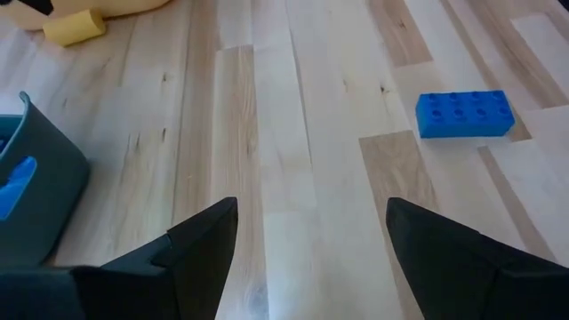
Prompt: Suppose a laser rangefinder on the camera measures both. Which reflection returns sooner, the blue block at pixel (457, 114) or the yellow block at pixel (77, 27)?
[A] the blue block
[B] the yellow block
Response: [A] the blue block

Prompt: Suppose the picture is reflected across a vertical line. Would the yellow block at pixel (77, 27) then sit to the right or left of the blue block at pixel (457, 114)?
[A] left
[B] right
Response: [B] right

Prompt: If the left and right halves of the photo were swapped, would the blue block at pixel (457, 114) end up in the right half?
[A] no
[B] yes
Response: [A] no

Prompt: If I pad the canvas so the yellow block at pixel (77, 27) ends up centred, which side needs no padding, left or right?
[A] left
[B] right
Response: [B] right

